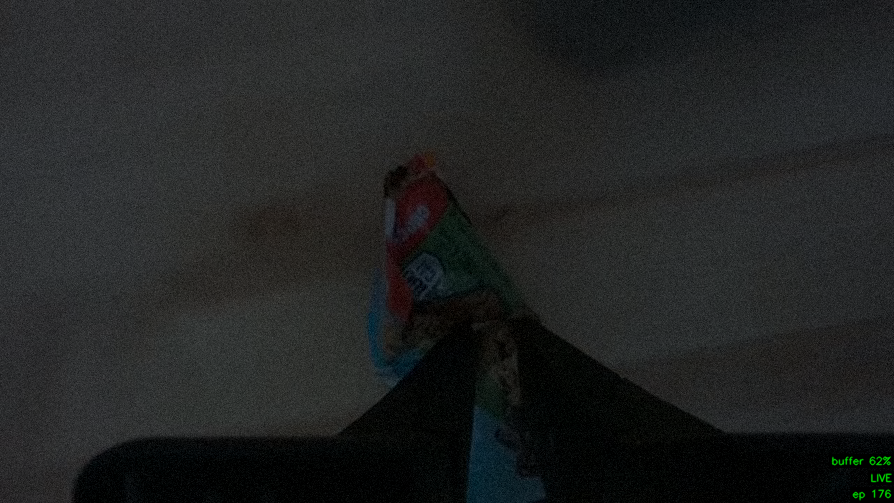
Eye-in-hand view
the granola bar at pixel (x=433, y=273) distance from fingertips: 1 inch
